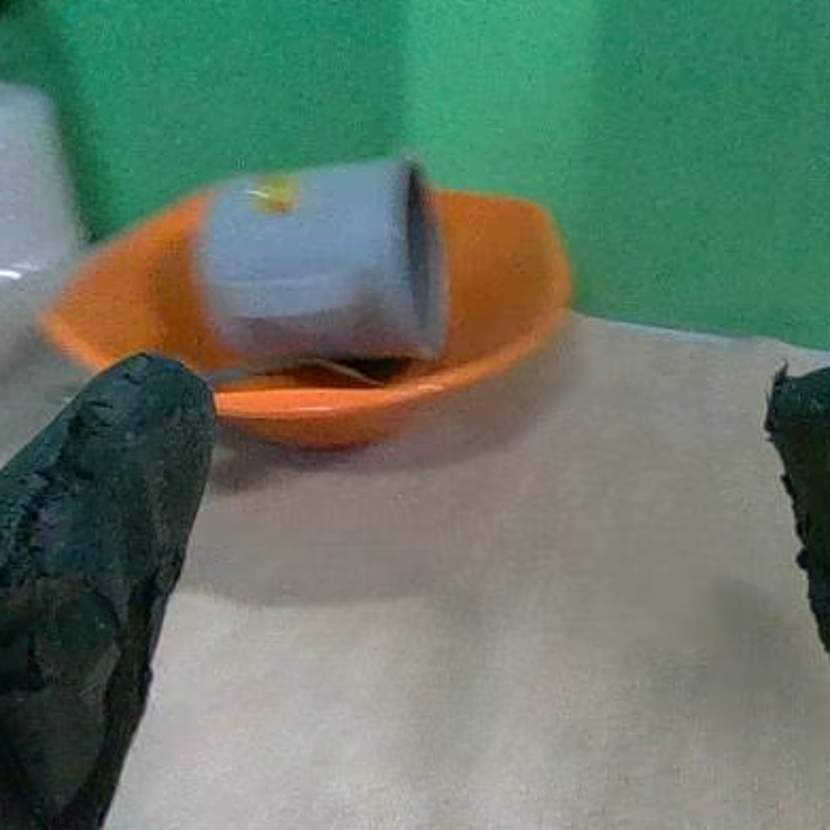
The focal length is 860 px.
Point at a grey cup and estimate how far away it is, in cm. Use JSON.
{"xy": [313, 264], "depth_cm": 30.1}
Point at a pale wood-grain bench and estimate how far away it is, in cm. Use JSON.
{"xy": [478, 684], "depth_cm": 23.0}
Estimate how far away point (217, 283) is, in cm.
30.7
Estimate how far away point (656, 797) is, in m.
0.20
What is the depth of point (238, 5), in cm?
37.6
